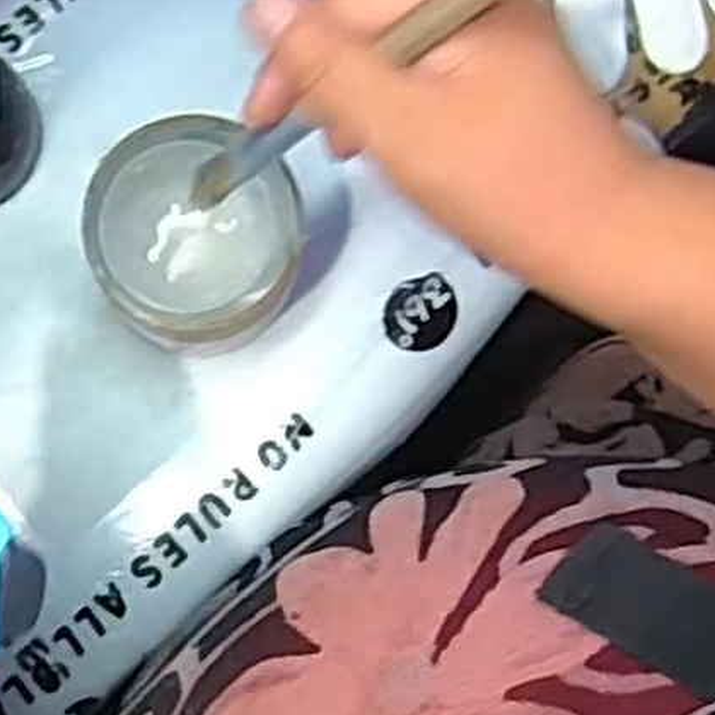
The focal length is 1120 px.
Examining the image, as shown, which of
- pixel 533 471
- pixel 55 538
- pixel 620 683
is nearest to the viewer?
pixel 620 683

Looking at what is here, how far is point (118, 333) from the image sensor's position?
1.488 feet

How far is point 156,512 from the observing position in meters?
0.441

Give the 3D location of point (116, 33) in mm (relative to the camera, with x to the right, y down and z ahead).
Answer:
(-104, -139, 471)

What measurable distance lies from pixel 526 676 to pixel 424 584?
43 mm

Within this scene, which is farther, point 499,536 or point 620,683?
point 499,536

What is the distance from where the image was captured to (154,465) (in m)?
0.446

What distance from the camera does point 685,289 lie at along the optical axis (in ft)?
1.005

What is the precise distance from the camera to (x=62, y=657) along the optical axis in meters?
0.429

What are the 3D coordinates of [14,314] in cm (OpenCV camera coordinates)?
(-14.1, -1.7, 44.8)

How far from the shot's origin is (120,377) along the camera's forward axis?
452mm

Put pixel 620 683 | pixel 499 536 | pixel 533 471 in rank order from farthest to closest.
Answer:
pixel 533 471
pixel 499 536
pixel 620 683

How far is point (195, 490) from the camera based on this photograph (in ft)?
1.457

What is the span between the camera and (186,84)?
1.549 ft

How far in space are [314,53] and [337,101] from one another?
1.4cm

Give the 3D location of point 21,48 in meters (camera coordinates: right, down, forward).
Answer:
(-0.143, -0.131, 0.462)

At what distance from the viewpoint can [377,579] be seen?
31.7 centimetres

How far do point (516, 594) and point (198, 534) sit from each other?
181 mm

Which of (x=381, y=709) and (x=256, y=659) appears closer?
(x=381, y=709)

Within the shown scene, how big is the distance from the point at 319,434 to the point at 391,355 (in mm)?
44

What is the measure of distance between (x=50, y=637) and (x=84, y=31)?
25.2cm

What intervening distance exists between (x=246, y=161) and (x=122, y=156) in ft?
0.241
